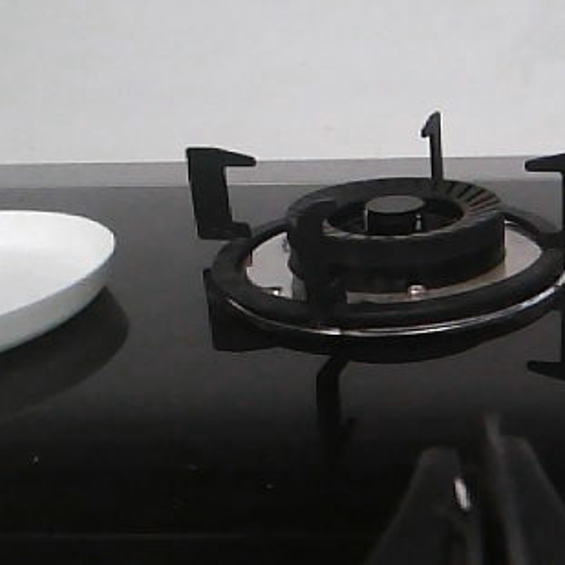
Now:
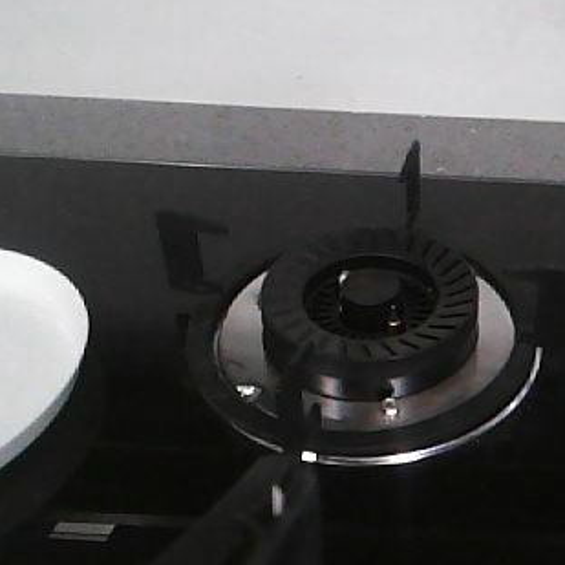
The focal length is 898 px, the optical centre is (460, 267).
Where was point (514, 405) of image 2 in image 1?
[547, 294]
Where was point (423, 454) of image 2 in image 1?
[455, 324]
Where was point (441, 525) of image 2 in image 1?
[475, 369]
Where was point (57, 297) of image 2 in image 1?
[88, 239]
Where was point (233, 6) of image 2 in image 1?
[267, 62]
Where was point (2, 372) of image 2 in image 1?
[28, 294]
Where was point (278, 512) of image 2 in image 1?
on the gripper
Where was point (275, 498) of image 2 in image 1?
on the gripper
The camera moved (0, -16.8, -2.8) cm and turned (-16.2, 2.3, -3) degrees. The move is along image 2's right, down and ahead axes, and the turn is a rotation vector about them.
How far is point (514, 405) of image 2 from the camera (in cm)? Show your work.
Same point in image 1: (547, 294)
Lens distortion: small
With the camera's turn undone = (547, 294) rotated by (16.2, -2.3, 3) degrees = (518, 39)
Shift in y = 39 - 405 = -366 px
Pixels from centre = 39 - 267 = -228 px
Depth = (focal length * move down - pixels from centre * move ahead) / shift = (898 * (-16.8) - (-228) * (-2.8)) / (-366) = (-15086.4 - 638.4) / (-366) = -15724.8 / (-366) = 43.0 cm
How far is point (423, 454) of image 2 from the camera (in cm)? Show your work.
Same point in image 1: (455, 324)
Lens distortion: small
With the camera's turn undone = (455, 324) rotated by (16.2, -2.3, 3) degrees = (422, 65)
Shift in y = 65 - 454 = -389 px
Pixels from centre = 65 - 267 = -202 px
Depth = (focal length * move down - pixels from centre * move ahead) / shift = (898 * (-16.8) - (-202) * (-2.8)) / (-389) = (-15086.4 - 565.6) / (-389) = -15652 / (-389) = 40.2 cm
